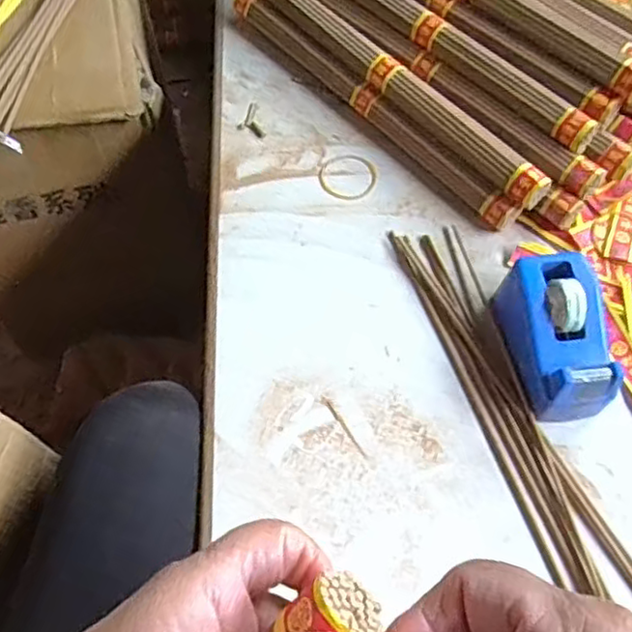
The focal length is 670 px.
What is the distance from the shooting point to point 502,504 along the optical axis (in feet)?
1.334

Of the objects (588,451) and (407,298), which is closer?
(588,451)

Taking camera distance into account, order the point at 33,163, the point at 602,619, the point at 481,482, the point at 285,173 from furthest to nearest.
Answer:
the point at 33,163 > the point at 285,173 > the point at 481,482 > the point at 602,619

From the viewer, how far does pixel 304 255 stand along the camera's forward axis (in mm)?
491

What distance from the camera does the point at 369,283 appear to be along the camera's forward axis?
1.580 ft

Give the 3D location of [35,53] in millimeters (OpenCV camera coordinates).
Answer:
(-261, -243, 618)

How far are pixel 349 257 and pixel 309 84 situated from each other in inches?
6.93

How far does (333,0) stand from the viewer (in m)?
0.560

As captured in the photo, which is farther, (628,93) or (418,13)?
(418,13)

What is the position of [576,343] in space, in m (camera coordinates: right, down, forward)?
(0.164, 0.017, 0.419)

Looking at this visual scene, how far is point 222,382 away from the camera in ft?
1.433

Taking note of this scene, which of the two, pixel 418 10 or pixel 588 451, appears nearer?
pixel 588 451

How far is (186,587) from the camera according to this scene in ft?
0.668

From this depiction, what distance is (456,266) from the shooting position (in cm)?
48.8

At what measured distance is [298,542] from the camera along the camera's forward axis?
0.227 m

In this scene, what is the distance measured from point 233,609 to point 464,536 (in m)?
0.223

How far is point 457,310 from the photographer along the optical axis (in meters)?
0.467

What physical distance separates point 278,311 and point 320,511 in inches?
5.51

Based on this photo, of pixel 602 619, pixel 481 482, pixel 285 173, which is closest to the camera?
pixel 602 619

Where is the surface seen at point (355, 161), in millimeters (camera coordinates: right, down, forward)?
(31, -123, 533)

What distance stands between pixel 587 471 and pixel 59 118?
0.518 metres

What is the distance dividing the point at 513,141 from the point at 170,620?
429 millimetres

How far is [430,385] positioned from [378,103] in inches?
9.32
